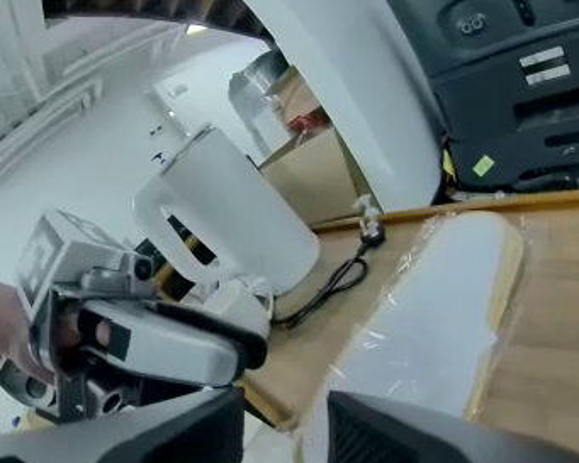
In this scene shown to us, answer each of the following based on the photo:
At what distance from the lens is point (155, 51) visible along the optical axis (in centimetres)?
279.9

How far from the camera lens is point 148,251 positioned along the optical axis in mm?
504

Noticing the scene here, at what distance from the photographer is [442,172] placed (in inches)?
33.57

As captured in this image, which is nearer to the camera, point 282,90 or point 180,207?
point 180,207

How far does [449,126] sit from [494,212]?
525 mm

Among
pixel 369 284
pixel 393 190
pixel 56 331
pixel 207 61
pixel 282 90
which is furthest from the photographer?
pixel 207 61

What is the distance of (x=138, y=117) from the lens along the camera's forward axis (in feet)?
9.17

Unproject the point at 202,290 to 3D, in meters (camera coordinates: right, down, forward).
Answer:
(-0.169, 0.113, 0.476)

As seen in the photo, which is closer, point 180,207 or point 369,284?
point 369,284

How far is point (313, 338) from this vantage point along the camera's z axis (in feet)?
0.90

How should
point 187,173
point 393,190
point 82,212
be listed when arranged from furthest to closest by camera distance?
point 82,212, point 393,190, point 187,173

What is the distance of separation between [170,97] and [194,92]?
0.32 m

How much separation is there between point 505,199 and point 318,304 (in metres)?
0.24

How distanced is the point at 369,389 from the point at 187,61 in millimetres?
4077

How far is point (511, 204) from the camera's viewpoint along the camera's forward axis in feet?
0.69

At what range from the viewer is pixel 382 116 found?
66.7 centimetres

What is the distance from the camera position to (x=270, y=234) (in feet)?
1.22

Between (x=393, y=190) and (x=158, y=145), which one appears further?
(x=158, y=145)

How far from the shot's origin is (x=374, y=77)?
667 mm

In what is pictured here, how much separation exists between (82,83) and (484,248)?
340.1 centimetres

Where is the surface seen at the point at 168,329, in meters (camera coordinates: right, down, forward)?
(-0.063, 0.050, 0.120)

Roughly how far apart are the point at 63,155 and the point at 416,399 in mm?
3534

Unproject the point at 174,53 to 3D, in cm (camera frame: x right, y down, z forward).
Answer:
(-151.3, -242.7, 301.4)
